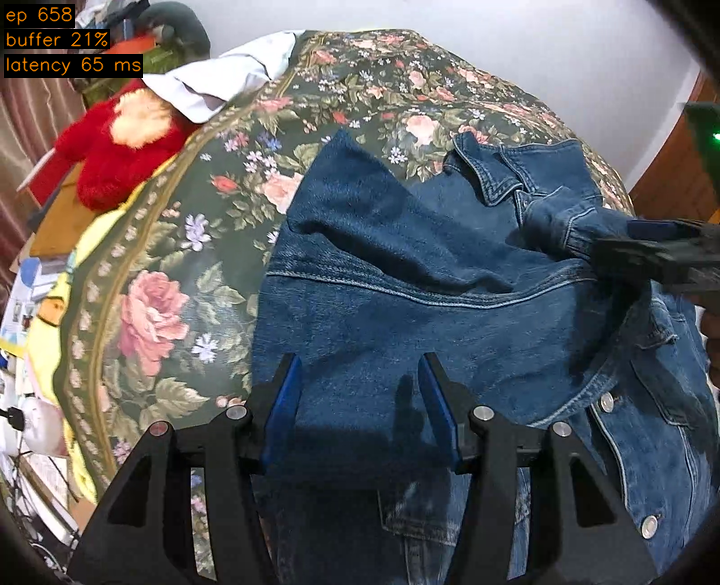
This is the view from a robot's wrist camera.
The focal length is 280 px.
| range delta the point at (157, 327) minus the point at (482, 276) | -5 cm |
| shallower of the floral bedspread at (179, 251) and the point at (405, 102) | The floral bedspread at (179, 251) |
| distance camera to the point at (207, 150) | 19 cm |
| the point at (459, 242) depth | 17 cm |
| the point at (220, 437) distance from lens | 6 cm |
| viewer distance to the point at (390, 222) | 15 cm |
